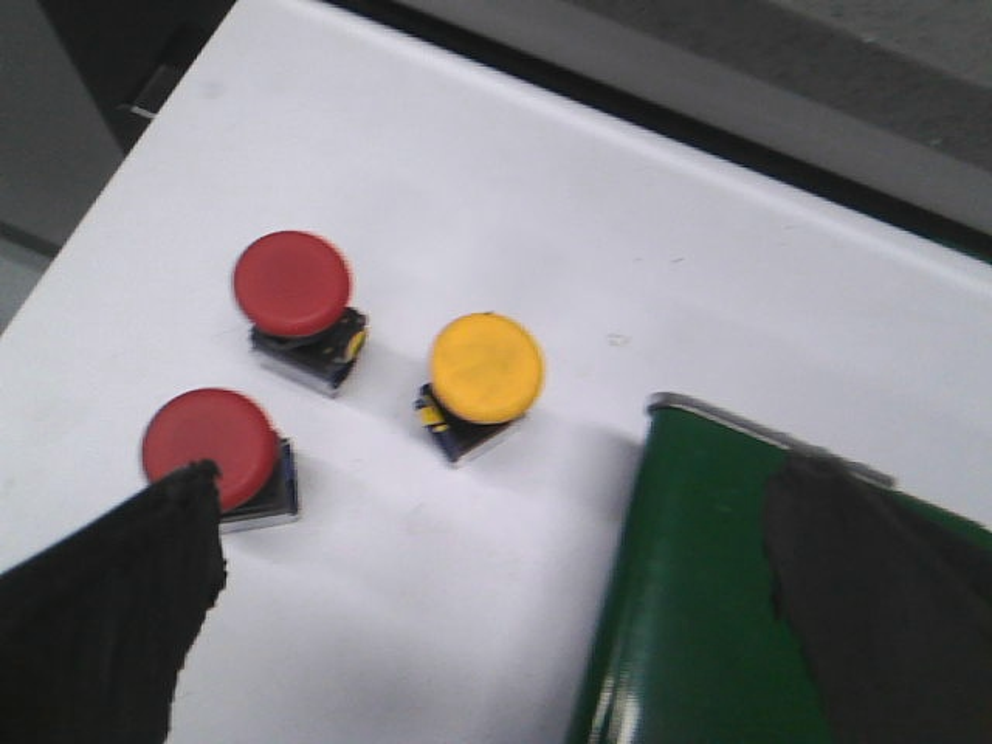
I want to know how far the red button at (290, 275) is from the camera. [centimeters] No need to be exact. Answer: 25 cm
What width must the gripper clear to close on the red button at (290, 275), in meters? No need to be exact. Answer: 0.04 m
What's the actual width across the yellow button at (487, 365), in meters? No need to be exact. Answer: 0.04 m
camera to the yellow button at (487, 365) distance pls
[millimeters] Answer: 246 mm
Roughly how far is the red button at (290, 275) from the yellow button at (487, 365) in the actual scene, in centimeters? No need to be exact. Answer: 7 cm
